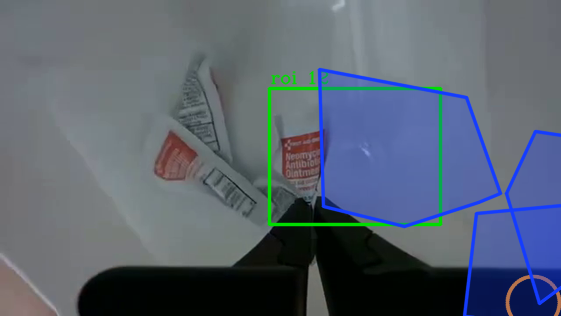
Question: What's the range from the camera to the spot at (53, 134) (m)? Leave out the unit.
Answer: 0.125

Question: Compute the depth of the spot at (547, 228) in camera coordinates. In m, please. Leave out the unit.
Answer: 0.148

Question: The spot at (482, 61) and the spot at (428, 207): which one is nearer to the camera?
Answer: spot at (482, 61)

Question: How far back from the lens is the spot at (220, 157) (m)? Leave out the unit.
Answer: 0.122

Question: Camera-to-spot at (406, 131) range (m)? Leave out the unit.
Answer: 0.124

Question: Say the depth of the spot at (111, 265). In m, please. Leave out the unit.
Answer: 0.157

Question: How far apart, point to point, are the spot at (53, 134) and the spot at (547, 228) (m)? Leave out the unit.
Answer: 0.247

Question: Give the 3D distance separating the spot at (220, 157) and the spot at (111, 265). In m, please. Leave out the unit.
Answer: 0.099

